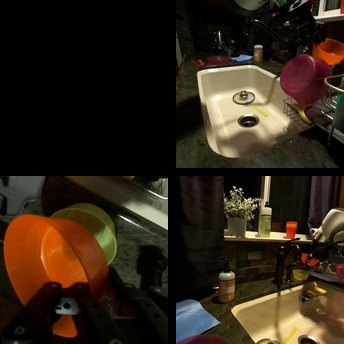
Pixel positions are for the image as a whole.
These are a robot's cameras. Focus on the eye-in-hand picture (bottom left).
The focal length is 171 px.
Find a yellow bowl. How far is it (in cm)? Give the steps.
Pixel: (108, 234)
Edges: (69, 206), (116, 246)
Apparent size = sqrt((116 - 69)^2 + (246 - 206)^2) = 62 px
True size ≈ 8.9 cm
Distance from the camera = focal length * true size / apparent size = 171 * 8.9 / 62 = 24.5 cm
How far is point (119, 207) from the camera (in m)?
0.276
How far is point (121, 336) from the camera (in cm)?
7.1
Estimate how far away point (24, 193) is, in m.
0.270
